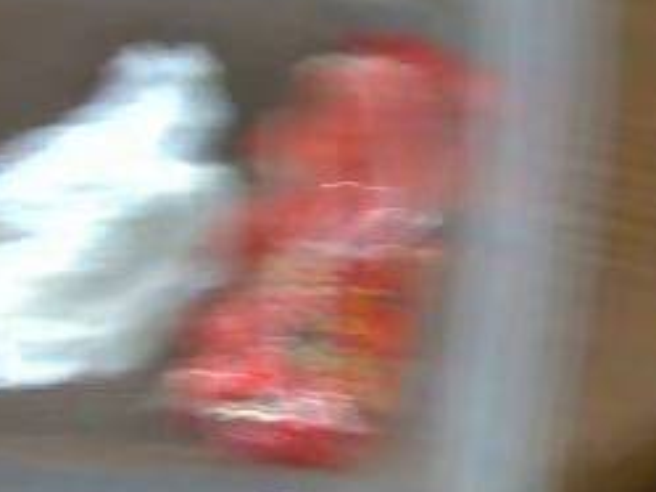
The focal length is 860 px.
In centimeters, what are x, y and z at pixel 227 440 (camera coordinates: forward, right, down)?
(25.6, -2.7, 5.5)

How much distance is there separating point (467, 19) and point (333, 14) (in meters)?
0.041

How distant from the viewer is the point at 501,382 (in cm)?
25.1

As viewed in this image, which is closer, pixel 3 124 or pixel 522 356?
pixel 522 356

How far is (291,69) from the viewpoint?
0.268 meters

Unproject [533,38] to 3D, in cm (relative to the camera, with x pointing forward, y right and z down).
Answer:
(26.2, 6.4, -6.6)

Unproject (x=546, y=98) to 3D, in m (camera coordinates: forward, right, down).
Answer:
(0.259, 0.068, -0.046)

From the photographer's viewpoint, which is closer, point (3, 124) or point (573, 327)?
point (573, 327)

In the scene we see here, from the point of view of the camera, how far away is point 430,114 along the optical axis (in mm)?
262

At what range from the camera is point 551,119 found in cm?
25.9

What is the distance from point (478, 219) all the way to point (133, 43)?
0.378 ft

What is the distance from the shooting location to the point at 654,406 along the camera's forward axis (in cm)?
24.7

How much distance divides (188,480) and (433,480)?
6.9cm

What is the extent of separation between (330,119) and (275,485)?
0.108 meters

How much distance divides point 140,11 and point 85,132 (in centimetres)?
4.0

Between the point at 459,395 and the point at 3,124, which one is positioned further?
the point at 3,124

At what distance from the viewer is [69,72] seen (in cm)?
27.4

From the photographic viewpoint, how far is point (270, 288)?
10.18 inches

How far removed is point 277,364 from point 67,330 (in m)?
0.059

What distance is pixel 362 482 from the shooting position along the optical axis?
0.251 metres

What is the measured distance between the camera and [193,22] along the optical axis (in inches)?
10.73
